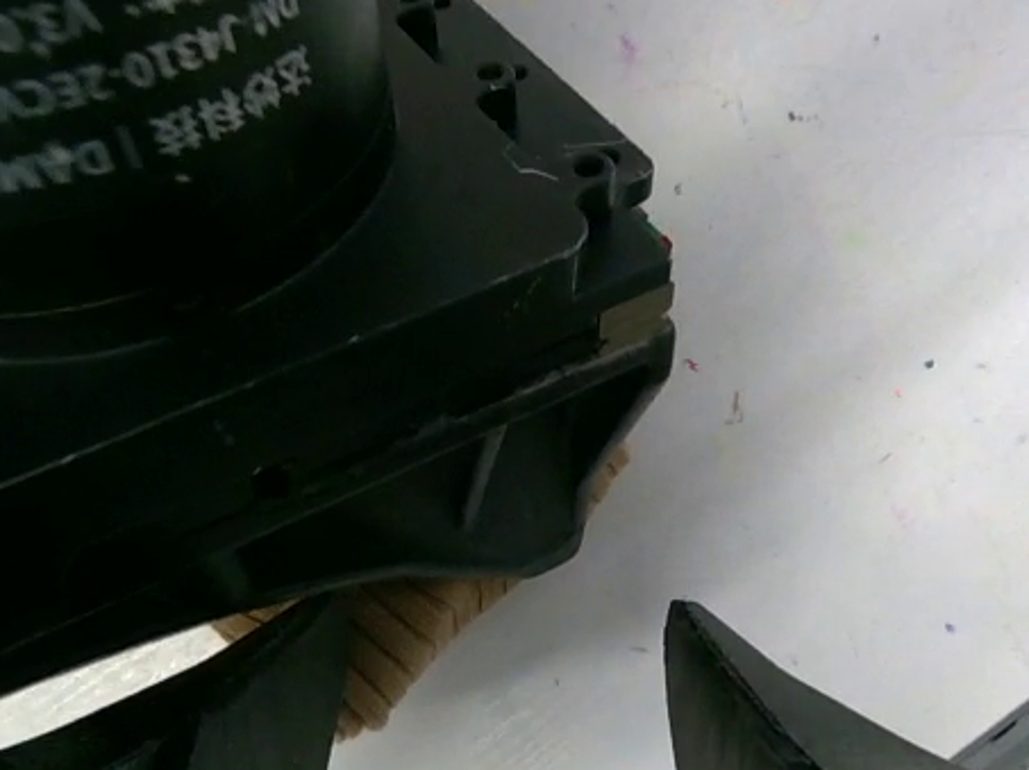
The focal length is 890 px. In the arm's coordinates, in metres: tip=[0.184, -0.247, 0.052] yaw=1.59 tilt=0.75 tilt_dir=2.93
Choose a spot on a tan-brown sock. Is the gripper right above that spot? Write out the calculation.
Tan-brown sock: at (403, 618)
Going straight down, the gripper lands at: (494, 599)
Gap right in the image: about -0.016 m
Gap up in the image: about -0.004 m
Image right, in the arm's axes = (cos(yaw), sin(yaw)) = (cos(1.59), sin(1.59)) = (-0.019, 1.000)
Image up, in the arm's axes = (-sin(yaw), cos(yaw)) = (-1.000, -0.019)
Move = gap right * image right + gap up * image up = -0.016 * (-0.019, 1.000) + (-0.004) * (-1.000, -0.019) = (0.004, -0.016) m
New position = tip + move = (0.184, -0.247) + (0.004, -0.016) = (0.188, -0.263) m
Length of the move = sqrt(0.004^2 + (-0.016)^2) = 0.016 m
Lined up (within 0.02 m)? 0.016 < 0.02, so yes
